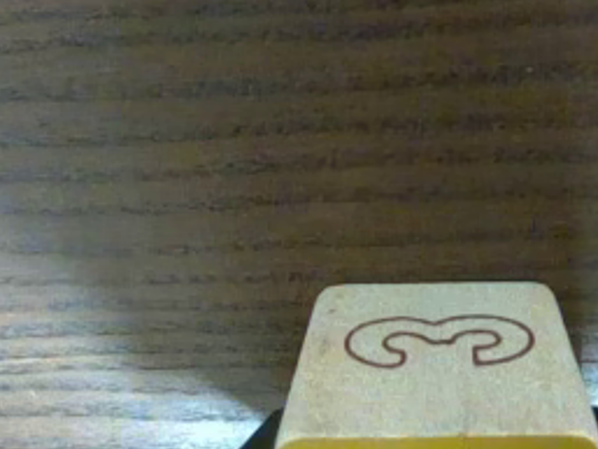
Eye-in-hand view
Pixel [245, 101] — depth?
About 8.8 cm
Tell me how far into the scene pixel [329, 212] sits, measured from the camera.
About 9.2 cm
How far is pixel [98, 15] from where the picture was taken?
About 8.7 cm
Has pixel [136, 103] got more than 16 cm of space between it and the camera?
No
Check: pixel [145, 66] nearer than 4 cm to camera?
No
